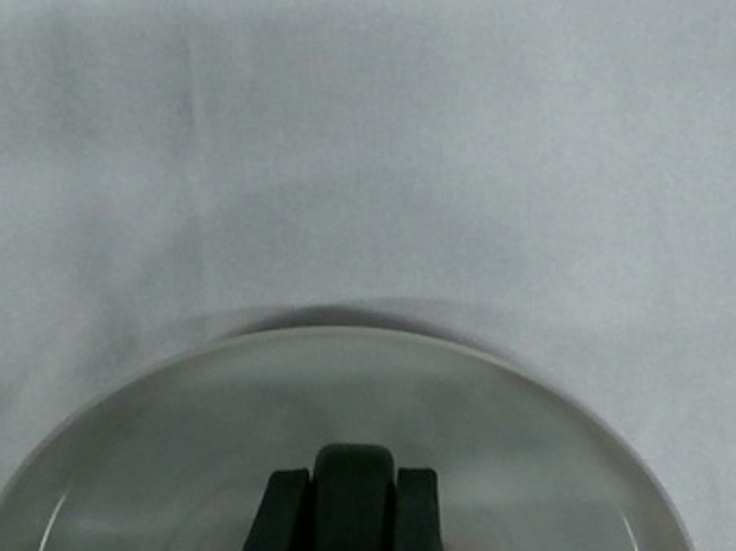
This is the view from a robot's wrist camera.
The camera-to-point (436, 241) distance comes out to 19.0 cm.
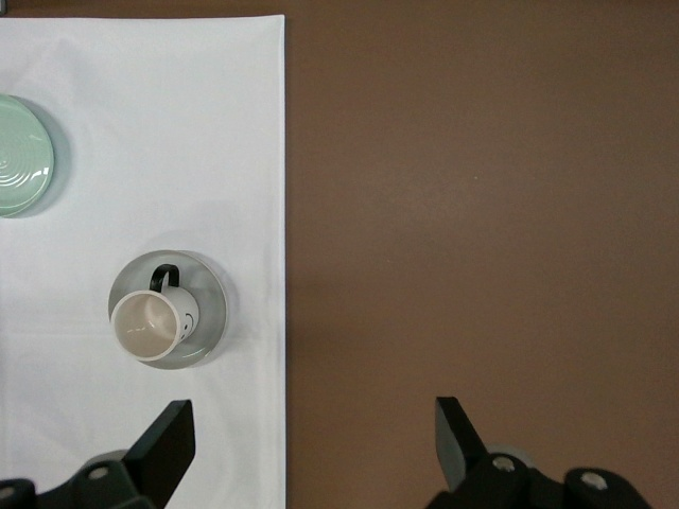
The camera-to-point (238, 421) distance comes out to 64.3 cm.
